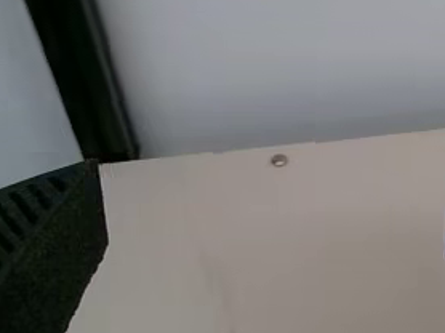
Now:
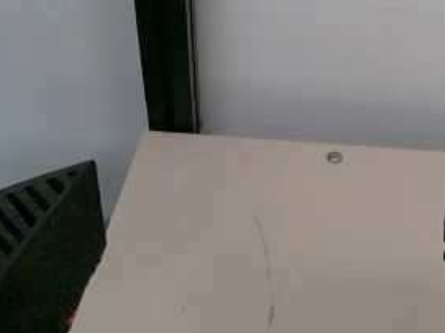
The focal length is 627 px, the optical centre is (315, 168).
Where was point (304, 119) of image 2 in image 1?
[246, 124]
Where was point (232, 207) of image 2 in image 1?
[180, 232]
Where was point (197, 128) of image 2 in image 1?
[134, 153]
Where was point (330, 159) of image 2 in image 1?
[275, 163]
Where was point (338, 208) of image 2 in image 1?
[289, 215]
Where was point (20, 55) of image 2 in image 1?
out of view
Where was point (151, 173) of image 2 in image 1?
hidden
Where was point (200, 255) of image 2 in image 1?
[153, 290]
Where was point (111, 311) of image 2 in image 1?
out of view
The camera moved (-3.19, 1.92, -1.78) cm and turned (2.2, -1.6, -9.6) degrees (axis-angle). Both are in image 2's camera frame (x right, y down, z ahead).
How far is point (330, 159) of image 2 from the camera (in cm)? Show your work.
Match in image 1: (275, 163)
Lens distortion: small
Corrected for the turn = (275, 163) rotated by (-2.2, 1.6, 9.6) degrees = (292, 182)
Disparity in x = 292 - 330 = -38 px
Pixels from centre = 292 - 315 = -23 px
Depth = (focal length * move right - pixels from centre * move ahead) / disparity = (627 * (-3.19) - (-23) * (-1.78)) / (-38) = (-2000.13 - 40.94) / (-38) = -2041.07 / (-38) = 53.7 cm
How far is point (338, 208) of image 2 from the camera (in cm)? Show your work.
Match in image 1: (289, 215)
Lens distortion: small
Corrected for the turn = (289, 215) rotated by (-2.2, 1.6, 9.6) degrees = (297, 236)
Disparity in x = 297 - 338 = -41 px
Pixels from centre = 297 - 315 = -18 px
Depth = (focal length * move right - pixels from centre * move ahead) / disparity = (627 * (-3.19) - (-18) * (-1.78)) / (-41) = (-2000.13 - 32.04) / (-41) = -2032.17 / (-41) = 49.6 cm
